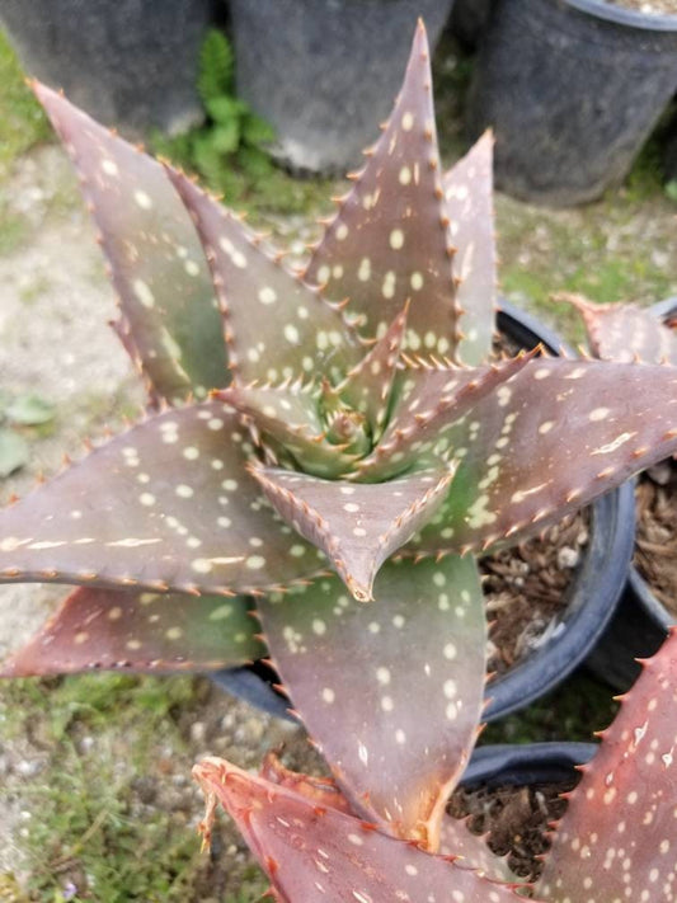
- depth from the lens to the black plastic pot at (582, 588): 574 mm
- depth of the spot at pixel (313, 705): 477 mm
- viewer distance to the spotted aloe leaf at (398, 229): 488 mm
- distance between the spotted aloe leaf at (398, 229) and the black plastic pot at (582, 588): 182 mm
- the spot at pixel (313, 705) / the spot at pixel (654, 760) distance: 118 mm
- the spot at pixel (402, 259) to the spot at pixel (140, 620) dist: 162 mm
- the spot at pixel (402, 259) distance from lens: 493 mm
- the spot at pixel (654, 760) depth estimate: 439 mm
